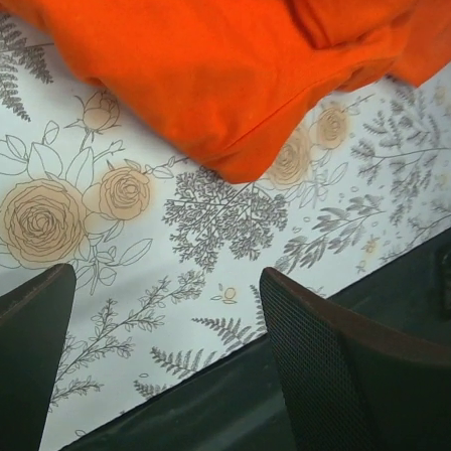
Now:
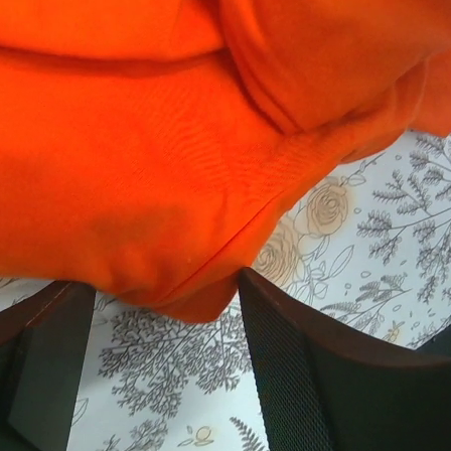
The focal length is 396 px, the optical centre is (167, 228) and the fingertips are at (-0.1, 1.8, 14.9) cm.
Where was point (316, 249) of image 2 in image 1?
[322, 158]
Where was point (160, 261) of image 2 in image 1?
[230, 114]
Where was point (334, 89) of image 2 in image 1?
[356, 12]
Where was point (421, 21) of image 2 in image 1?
out of view
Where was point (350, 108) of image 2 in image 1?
[364, 31]
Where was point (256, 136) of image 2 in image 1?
[297, 42]
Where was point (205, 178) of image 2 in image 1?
[266, 58]
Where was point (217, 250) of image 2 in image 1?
[269, 114]
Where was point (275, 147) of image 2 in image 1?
[309, 53]
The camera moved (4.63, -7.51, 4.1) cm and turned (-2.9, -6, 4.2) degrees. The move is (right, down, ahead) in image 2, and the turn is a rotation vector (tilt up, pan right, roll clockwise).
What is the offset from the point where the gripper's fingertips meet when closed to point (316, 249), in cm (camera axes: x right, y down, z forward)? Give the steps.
Match in image 1: (322, 158)
Lens distortion: small
Corrected for the turn = (322, 158) rotated by (2.9, 6, -4.2) degrees = (367, 120)
Shift in y = 120 - 249 = -129 px
Pixels from centre = 120 - 228 = -108 px
Depth = (focal length * move down - pixels from centre * move ahead) / shift = (396 * (-7.51) - (-108) * 4.1) / (-129) = (-2973.96 - (-442.8)) / (-129) = -2531.16 / (-129) = 19.6 cm
Right of the camera = (x - centre x) * depth / focal length = (316 - 167) * 19.6 / 396 = 7.4 cm
Down from the camera = (y - centre y) * depth / focal length = (249 - 228) * 19.6 / 396 = 1.0 cm
Offset = (right, down, depth) - fingertips = (7.4, 1.0, 19.6) - (-0.1, 1.8, 14.9) = (7.5, -0.8, 4.7) cm
If I closed now, would that point be between the fingertips? no
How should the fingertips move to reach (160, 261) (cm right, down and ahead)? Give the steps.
Match in image 1: (230, 114)
Lens distortion: small
Corrected for the turn = (230, 114) rotated by (2.9, 6, -4.2) degrees = (265, 83)
Shift in y = 83 - 261 = -178 px
Pixels from centre = 83 - 228 = -145 px
Depth = (focal length * move down - pixels from centre * move ahead) / shift = (396 * (-7.51) - (-145) * 4.1) / (-178) = (-2973.96 - (-594.5)) / (-178) = -2379.46 / (-178) = 13.4 cm
Right of the camera = (x - centre x) * depth / focal length = (160 - 167) * 13.4 / 396 = -0.2 cm
Down from the camera = (y - centre y) * depth / focal length = (261 - 228) * 13.4 / 396 = 1.1 cm
Offset = (right, down, depth) - fingertips = (-0.2, 1.1, 13.4) - (-0.1, 1.8, 14.9) = (-0.1, -0.7, -1.5) cm
If I closed now, would that point be between the fingertips? maybe
